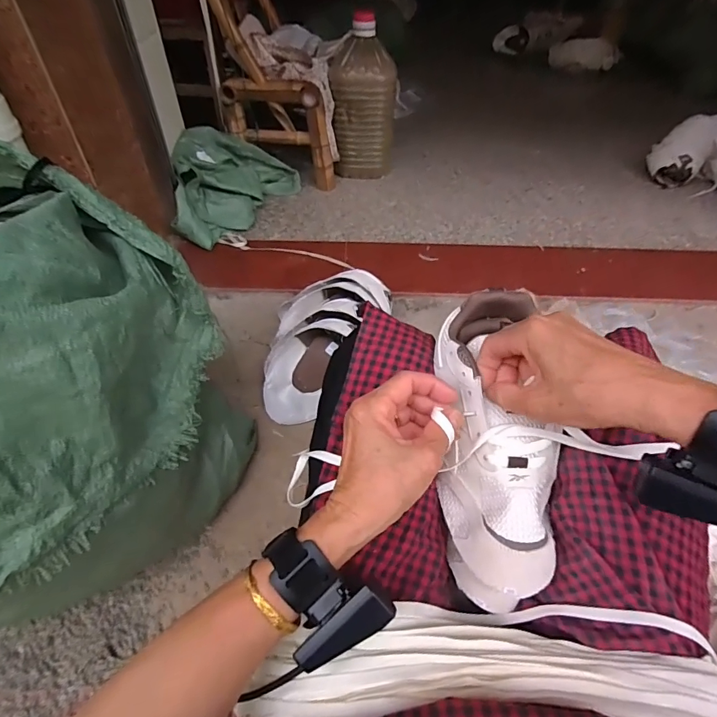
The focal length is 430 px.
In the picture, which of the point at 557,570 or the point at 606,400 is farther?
the point at 557,570

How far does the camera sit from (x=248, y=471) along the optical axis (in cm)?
81.8

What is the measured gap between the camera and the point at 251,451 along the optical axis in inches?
31.50

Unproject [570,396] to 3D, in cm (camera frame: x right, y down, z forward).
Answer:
(13.7, 2.5, 28.0)

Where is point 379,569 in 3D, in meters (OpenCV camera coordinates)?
(0.016, 0.165, 0.340)

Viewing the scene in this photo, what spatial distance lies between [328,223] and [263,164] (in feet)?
1.050

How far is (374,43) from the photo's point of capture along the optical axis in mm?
1176

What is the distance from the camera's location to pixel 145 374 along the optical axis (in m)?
0.561

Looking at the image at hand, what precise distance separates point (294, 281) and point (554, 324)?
0.843 metres

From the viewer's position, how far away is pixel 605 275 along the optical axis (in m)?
1.068

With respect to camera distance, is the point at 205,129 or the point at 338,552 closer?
the point at 338,552

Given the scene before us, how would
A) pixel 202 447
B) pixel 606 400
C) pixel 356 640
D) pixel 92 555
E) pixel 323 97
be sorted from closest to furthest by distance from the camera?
pixel 606 400
pixel 356 640
pixel 92 555
pixel 202 447
pixel 323 97

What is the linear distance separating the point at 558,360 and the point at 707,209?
1376 millimetres

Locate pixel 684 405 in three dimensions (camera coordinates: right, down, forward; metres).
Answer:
(0.181, 0.026, 0.242)

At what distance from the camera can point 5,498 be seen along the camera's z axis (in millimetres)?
409

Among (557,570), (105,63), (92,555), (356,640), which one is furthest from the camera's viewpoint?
(105,63)

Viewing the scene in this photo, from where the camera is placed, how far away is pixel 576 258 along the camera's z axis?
109.2 cm

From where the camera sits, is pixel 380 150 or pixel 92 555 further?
pixel 380 150

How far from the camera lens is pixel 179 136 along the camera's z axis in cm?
119.7

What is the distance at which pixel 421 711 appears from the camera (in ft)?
0.844

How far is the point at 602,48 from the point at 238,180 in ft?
6.283

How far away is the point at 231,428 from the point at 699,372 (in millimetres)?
907

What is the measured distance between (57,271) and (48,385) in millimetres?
112
